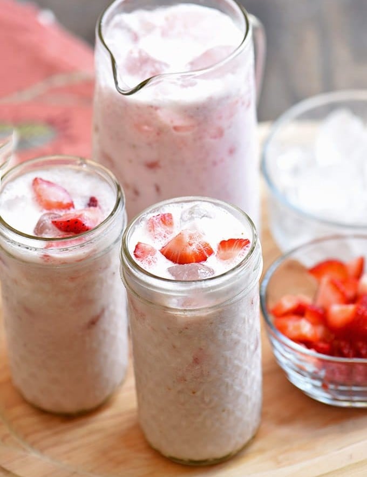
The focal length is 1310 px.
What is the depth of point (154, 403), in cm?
71.0
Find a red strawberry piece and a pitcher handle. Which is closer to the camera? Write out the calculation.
Red strawberry piece: pixel (187, 248), depth: about 66.2 cm
Pitcher handle: pixel (259, 52), depth: about 83.2 cm
Comparison: 66.2 < 83.2
Answer: red strawberry piece
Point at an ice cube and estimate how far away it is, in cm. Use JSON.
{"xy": [210, 57], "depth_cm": 74.1}
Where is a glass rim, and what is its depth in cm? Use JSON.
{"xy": [188, 283], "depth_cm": 64.7}
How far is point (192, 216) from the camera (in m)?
0.69
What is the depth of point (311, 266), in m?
0.83
